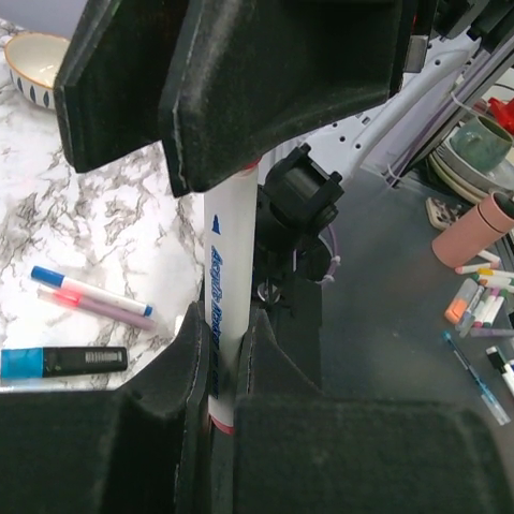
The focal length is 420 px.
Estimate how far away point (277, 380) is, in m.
0.082
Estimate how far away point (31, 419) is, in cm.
3.3
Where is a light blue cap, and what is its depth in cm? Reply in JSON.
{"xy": [19, 364], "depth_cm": 35.2}
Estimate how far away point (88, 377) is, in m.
0.384
